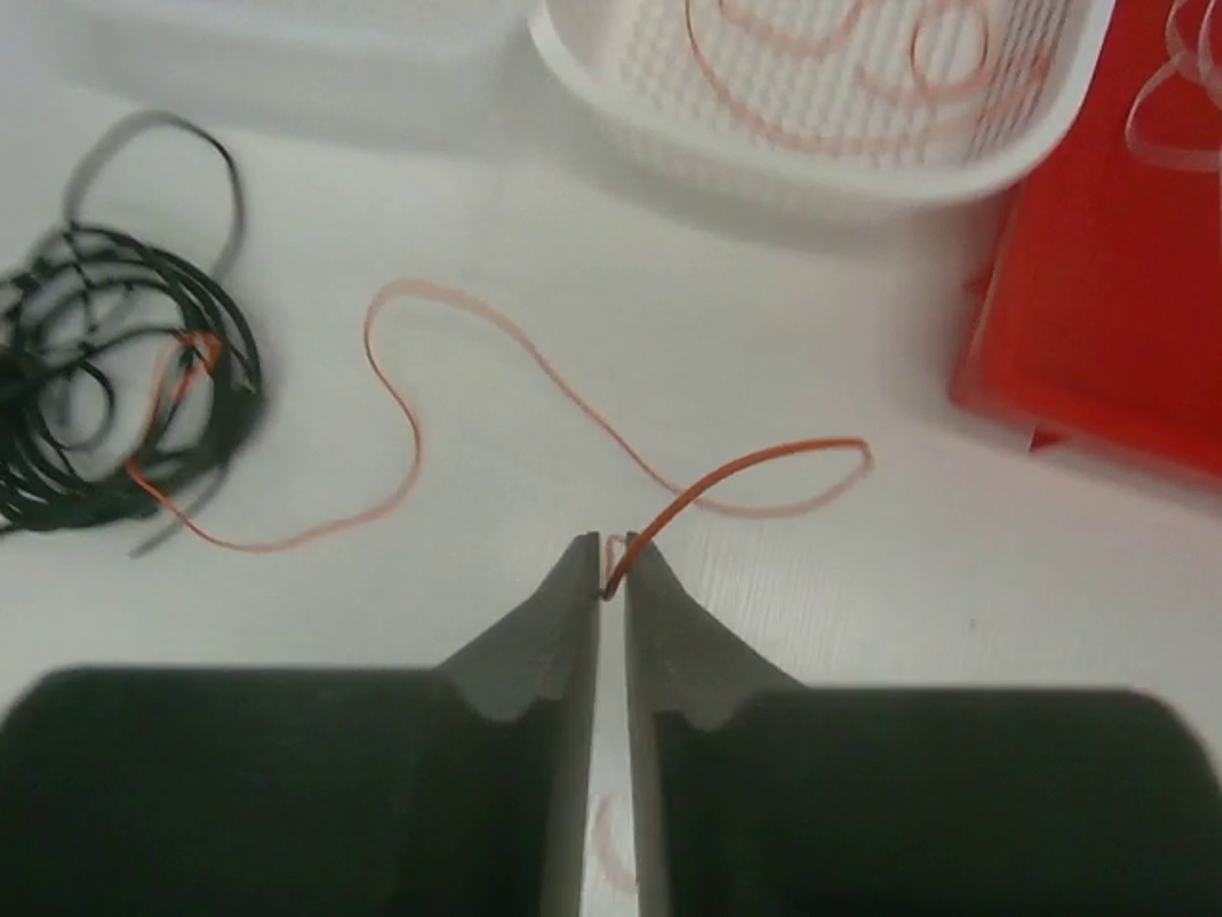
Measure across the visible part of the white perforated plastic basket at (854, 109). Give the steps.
Real size ≈ 19.6 cm
Edge pixels: (592, 109), (1077, 109)
Size in the image = 1077 − 592 = 485 px
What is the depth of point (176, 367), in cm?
37.5
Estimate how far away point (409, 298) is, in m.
0.385
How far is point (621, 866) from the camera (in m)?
0.347
